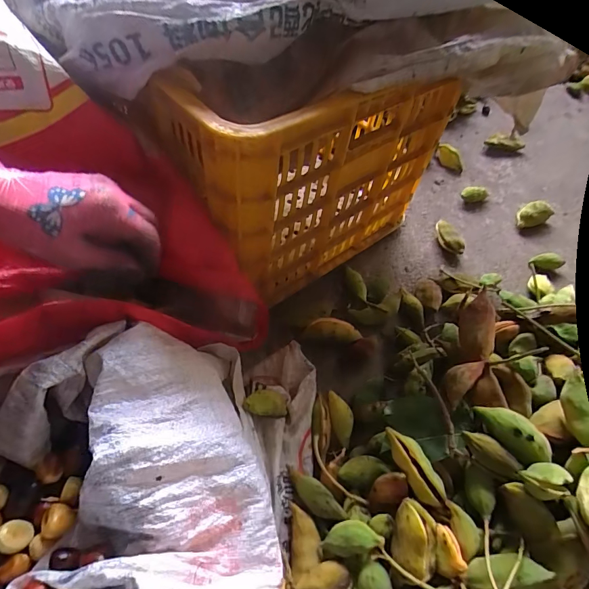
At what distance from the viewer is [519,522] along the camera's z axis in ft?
1.096

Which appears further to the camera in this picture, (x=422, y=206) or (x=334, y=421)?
(x=422, y=206)

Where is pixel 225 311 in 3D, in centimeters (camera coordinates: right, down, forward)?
(-8.4, 2.0, 45.7)

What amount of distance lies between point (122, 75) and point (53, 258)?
184 mm

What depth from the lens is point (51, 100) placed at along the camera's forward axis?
35.1cm

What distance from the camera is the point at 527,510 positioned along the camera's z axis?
1.084 ft

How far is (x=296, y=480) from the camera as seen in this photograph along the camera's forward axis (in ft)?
1.305

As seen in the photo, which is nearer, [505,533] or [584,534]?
[584,534]

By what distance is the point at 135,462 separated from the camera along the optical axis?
288mm

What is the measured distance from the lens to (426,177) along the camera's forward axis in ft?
2.574

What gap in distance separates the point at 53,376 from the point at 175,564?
17.3 cm

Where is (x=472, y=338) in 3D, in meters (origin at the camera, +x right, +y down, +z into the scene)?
(0.207, 0.052, 0.441)

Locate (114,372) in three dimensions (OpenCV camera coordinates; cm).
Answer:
(-15.2, 6.6, 32.0)

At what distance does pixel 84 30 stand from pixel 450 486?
552mm

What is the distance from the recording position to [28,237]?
0.885 feet

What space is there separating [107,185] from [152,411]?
7.44 inches

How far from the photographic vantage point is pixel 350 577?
343mm

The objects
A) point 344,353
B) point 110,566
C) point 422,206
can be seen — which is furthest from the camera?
point 422,206

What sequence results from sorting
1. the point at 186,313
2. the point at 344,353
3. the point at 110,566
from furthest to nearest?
the point at 344,353
the point at 186,313
the point at 110,566

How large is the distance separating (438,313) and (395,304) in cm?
7.5

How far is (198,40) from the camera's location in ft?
1.006

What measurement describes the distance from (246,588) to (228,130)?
0.359m
